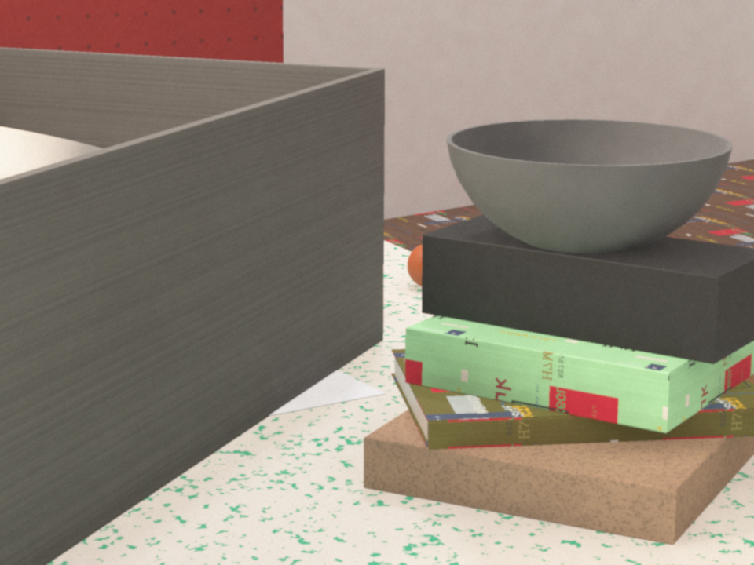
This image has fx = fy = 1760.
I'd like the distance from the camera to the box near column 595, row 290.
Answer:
42.6 inches or so.
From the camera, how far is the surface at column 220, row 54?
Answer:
Around 76.2 inches.
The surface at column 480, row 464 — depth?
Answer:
41.5 inches from the camera.
